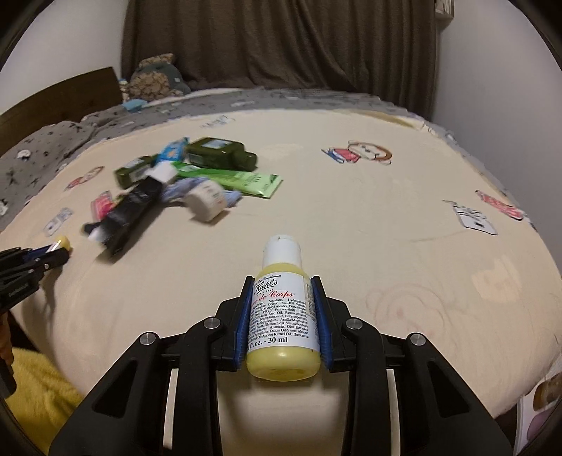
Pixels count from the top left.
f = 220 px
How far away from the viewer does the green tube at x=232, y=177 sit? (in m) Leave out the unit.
0.233
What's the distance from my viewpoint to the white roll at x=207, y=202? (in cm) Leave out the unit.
17.6
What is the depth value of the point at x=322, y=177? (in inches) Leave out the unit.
9.7
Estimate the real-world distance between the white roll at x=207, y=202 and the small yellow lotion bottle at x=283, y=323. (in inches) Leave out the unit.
5.1
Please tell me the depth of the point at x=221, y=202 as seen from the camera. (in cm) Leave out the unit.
18.8
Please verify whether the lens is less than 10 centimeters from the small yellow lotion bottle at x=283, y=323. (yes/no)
yes
